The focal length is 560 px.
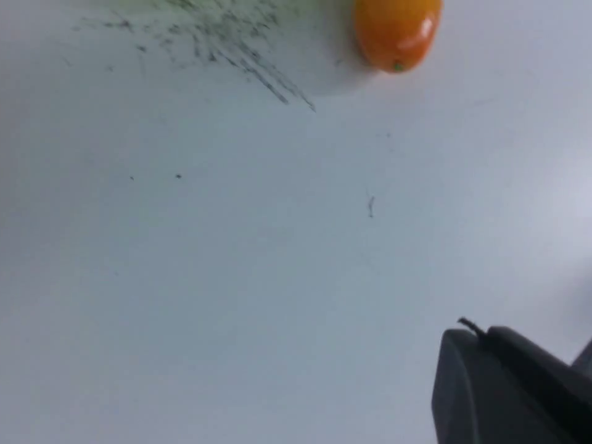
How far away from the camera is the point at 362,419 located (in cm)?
35.6

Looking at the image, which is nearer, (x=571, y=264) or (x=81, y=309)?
(x=81, y=309)

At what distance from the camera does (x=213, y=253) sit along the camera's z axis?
36.1 centimetres

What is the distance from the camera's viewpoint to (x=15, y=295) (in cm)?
30.9

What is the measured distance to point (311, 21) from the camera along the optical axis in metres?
0.467

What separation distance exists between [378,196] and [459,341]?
0.321m

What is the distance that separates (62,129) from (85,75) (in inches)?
1.81

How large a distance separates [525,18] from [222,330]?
424 mm

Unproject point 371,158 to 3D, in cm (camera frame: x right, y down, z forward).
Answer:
(5.8, -5.0, 43.8)

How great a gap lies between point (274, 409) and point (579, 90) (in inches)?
16.15

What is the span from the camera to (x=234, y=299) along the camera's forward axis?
1.164 ft

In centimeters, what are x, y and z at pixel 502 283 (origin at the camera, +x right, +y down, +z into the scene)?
(15.5, 4.6, 43.0)

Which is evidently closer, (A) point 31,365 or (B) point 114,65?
(A) point 31,365

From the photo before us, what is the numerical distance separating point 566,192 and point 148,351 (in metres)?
0.361

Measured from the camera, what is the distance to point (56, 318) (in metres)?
0.312

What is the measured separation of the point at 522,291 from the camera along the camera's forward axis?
1.417ft

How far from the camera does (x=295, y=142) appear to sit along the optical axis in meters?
0.419

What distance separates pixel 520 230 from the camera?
0.452 meters

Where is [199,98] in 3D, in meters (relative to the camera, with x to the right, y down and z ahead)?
(-0.070, -0.090, 0.404)

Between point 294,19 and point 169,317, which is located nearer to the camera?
point 169,317

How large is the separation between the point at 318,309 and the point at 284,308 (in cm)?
2.4
